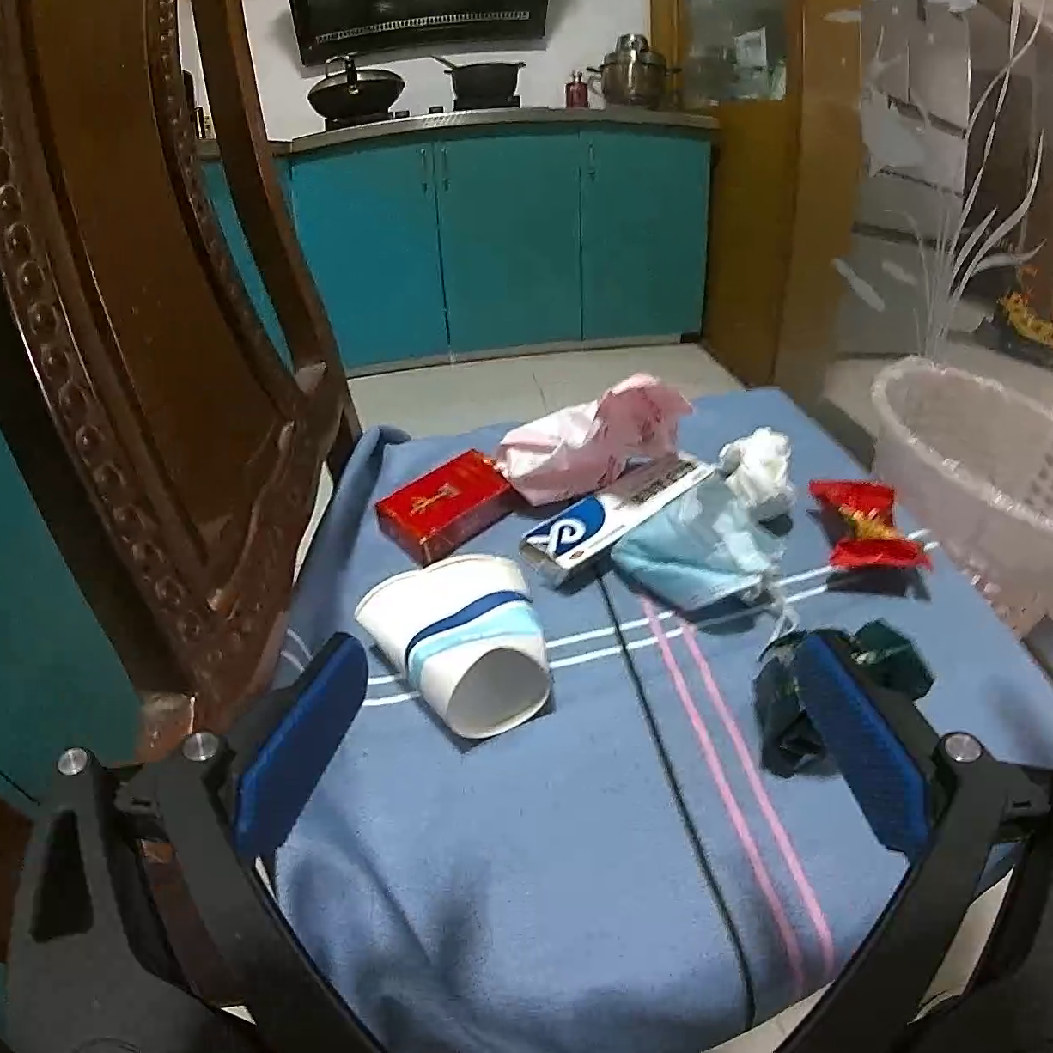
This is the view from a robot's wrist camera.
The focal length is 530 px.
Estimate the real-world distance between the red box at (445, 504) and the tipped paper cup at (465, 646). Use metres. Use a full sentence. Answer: A straight line from the red box at (445, 504) to the tipped paper cup at (465, 646) would be 0.134 m long.
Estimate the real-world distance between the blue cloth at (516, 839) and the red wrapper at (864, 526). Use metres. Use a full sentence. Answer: A straight line from the blue cloth at (516, 839) to the red wrapper at (864, 526) would be 0.242 m long.
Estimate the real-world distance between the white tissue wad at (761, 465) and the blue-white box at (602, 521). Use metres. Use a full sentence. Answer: A straight line from the white tissue wad at (761, 465) to the blue-white box at (602, 521) would be 0.104 m long.
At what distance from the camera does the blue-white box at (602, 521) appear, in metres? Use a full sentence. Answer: The camera sees the blue-white box at (602, 521) at a depth of 0.310 m.
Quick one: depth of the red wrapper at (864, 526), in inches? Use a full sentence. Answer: The distance between the lens and the red wrapper at (864, 526) is 10.7 in.
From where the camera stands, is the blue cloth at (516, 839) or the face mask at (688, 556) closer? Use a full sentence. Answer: Comparing how far the blue cloth at (516, 839) and the face mask at (688, 556) are from the camera, the nearer is the blue cloth.
